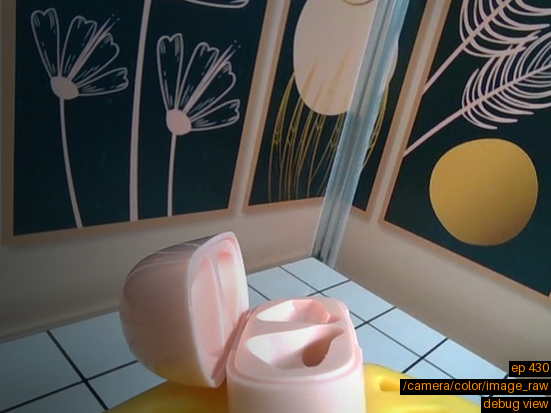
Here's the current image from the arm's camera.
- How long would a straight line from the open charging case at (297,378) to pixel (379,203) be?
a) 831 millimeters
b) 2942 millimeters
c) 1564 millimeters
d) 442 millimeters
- a
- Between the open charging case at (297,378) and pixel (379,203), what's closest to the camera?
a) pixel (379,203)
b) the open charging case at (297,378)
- b
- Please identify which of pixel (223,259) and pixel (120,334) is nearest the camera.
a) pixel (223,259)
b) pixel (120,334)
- a
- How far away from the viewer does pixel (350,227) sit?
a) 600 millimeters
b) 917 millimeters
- b
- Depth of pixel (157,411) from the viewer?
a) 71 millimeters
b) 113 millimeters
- a
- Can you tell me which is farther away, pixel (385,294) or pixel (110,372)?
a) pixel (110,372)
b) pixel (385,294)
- b
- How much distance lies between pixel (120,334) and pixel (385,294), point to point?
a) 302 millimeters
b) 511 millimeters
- b
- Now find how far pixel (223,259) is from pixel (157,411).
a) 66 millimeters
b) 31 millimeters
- b
